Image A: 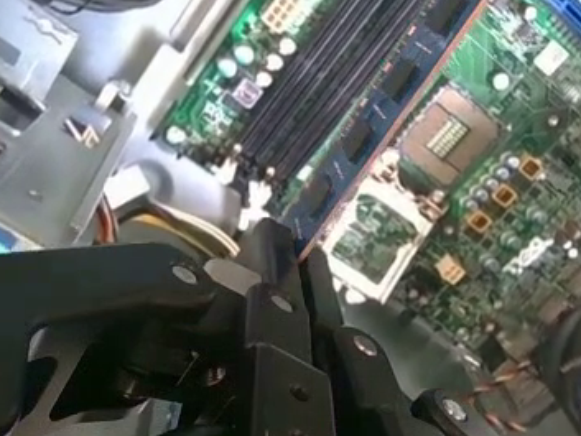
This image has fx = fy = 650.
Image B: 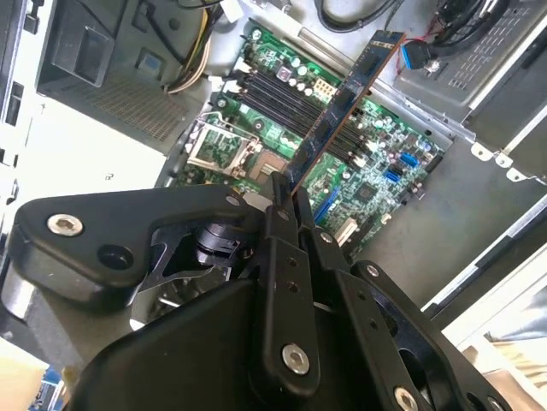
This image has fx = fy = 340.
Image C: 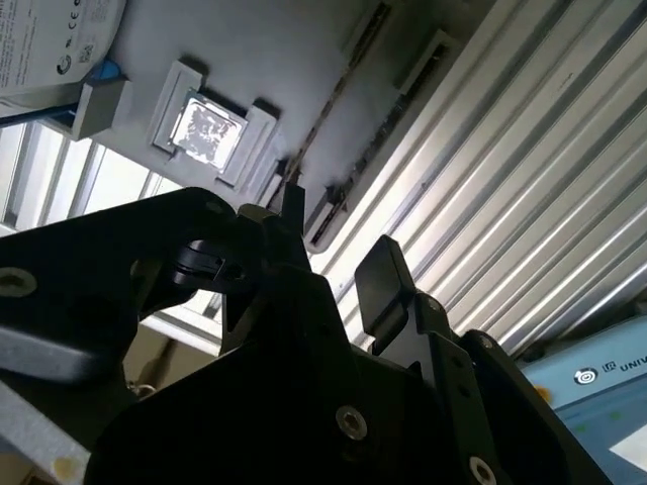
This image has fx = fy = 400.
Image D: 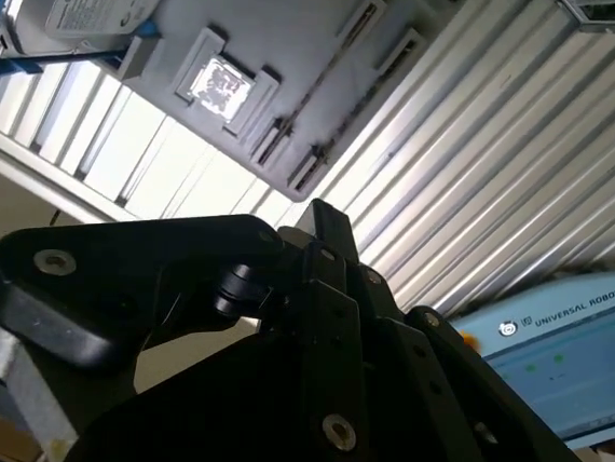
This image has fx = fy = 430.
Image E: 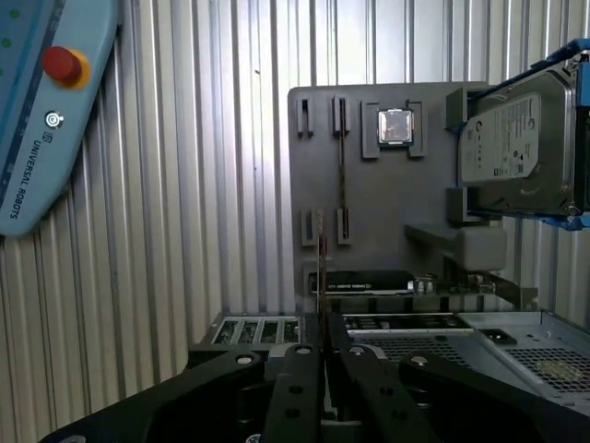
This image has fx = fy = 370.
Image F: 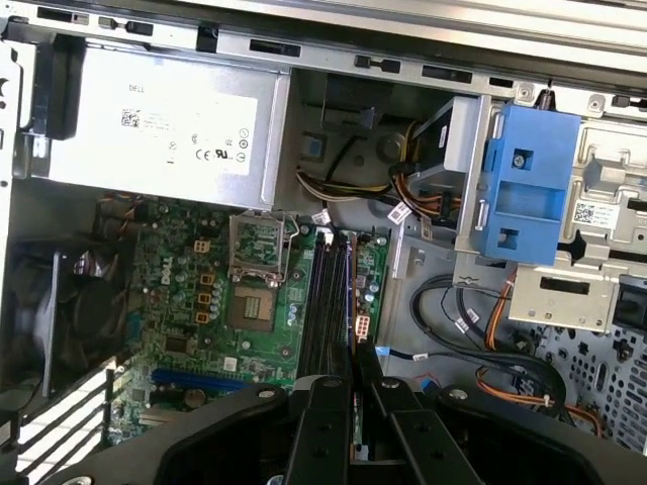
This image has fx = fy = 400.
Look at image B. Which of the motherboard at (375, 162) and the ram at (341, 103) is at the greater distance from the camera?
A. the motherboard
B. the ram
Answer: A. the motherboard
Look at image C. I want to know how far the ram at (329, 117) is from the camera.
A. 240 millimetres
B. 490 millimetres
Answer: A. 240 millimetres
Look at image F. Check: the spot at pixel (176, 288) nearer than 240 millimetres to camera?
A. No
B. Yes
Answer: A. No
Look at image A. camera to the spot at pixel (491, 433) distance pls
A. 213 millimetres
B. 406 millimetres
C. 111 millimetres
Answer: C. 111 millimetres
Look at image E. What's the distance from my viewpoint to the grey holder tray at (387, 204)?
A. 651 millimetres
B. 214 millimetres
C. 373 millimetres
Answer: C. 373 millimetres
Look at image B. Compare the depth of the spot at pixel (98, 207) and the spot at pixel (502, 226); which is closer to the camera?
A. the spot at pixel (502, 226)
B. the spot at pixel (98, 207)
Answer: B. the spot at pixel (98, 207)
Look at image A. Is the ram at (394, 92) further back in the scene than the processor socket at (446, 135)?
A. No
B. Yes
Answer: A. No
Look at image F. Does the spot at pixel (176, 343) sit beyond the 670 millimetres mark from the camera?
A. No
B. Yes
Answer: A. No
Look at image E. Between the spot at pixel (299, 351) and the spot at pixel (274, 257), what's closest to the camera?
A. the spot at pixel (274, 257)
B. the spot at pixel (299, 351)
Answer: B. the spot at pixel (299, 351)
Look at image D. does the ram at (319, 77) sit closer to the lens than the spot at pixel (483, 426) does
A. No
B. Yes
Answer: A. No
